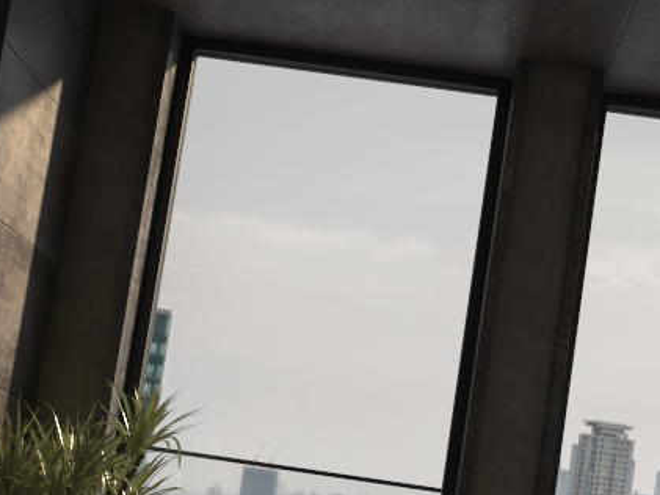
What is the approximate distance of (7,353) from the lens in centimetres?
552

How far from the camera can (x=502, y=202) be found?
605 cm

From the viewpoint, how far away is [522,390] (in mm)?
5906

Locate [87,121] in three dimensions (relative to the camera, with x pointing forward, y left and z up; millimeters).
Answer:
(6248, 1072, 549)

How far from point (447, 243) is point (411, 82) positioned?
0.77m

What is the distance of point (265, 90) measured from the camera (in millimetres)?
6520

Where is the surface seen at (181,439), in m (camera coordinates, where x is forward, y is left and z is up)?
(6.20, 0.67, -0.86)

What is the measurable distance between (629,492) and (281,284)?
5.99ft

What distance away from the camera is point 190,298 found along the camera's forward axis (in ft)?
20.8

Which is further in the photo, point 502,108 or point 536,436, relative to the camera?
point 502,108

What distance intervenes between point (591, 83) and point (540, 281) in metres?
0.91

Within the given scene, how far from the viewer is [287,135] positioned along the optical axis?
6.47 m

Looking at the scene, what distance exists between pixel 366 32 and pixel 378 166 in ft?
2.04

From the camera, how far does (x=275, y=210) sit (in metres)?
6.40

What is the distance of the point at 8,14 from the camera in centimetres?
509

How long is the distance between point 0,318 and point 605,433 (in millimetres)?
2667

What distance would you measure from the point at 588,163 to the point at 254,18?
1593 mm

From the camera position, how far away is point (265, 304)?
631 cm

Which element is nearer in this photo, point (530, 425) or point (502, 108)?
point (530, 425)

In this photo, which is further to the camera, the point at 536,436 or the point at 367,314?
the point at 367,314

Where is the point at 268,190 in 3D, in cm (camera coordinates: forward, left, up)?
(642, 28, 26)
